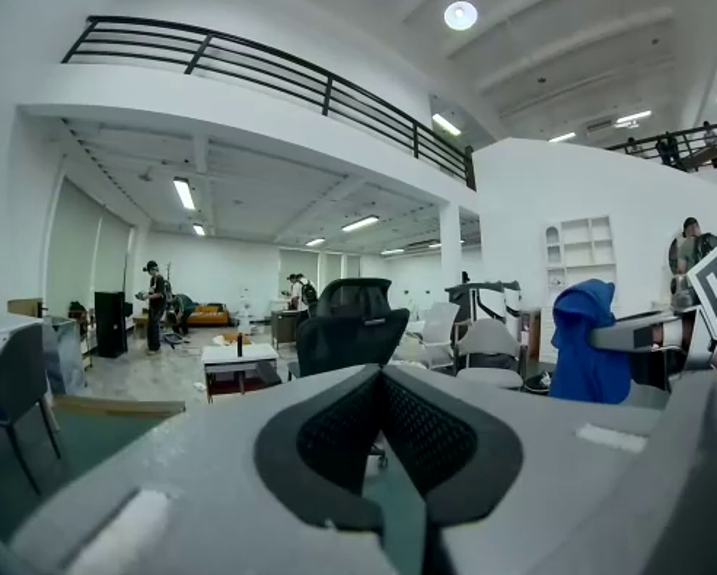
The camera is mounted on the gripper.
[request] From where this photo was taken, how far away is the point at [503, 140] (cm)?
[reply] 309.5
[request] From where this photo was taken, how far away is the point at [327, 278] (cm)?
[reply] 680.6
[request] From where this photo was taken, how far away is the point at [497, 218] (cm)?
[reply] 330.5
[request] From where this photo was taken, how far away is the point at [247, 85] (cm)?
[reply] 163.0
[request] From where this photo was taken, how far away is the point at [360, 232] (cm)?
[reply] 588.7
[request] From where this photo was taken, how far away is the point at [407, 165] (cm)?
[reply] 257.7
